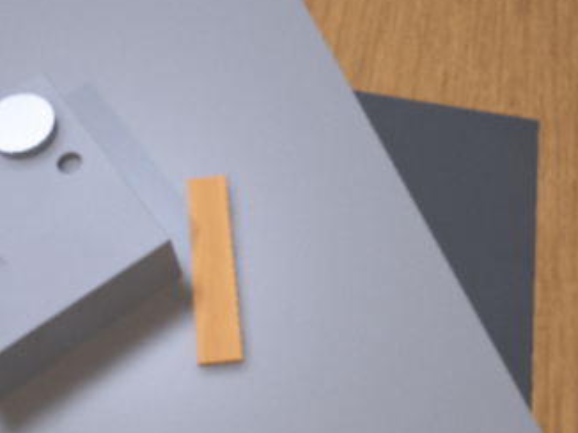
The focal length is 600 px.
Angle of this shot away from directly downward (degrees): 27
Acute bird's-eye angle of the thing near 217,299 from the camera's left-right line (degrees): 83
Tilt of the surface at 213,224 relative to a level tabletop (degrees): 0
